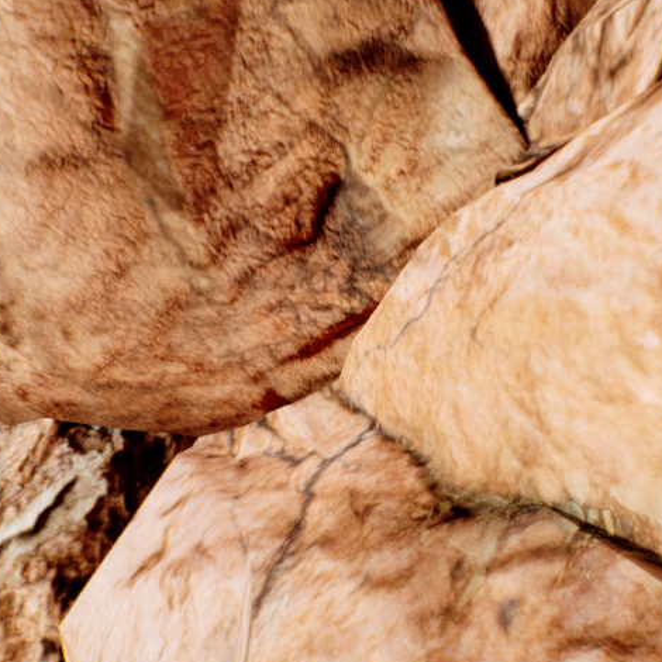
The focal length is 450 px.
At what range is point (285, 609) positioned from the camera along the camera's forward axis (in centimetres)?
362

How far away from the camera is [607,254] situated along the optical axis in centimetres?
321

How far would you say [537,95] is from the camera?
25.9 ft

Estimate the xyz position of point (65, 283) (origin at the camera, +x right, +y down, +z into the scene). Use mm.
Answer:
(-3212, -542, 5817)

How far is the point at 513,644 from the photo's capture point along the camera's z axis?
2.28 metres

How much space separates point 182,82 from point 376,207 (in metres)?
2.70

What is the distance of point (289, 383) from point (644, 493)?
5148mm

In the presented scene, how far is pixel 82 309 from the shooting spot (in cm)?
600

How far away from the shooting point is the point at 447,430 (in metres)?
4.50

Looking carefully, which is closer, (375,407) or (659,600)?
(659,600)

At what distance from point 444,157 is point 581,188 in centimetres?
315

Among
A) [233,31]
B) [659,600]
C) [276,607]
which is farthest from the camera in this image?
[233,31]

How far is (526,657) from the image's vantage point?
218 centimetres

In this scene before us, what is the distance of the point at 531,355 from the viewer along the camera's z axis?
12.1ft

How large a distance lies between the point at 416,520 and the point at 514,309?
2058 millimetres

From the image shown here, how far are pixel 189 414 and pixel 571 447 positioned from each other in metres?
5.96

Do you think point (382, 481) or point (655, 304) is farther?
point (382, 481)

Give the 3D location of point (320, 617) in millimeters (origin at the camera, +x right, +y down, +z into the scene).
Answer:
(-75, 2216, 3313)

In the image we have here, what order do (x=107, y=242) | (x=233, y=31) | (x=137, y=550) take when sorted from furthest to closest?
(x=137, y=550), (x=233, y=31), (x=107, y=242)

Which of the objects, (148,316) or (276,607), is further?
(148,316)

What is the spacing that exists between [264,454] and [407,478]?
10.2 ft

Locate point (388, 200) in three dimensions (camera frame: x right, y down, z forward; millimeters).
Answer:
(798, -1736, 6234)

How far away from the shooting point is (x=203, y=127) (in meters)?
5.75
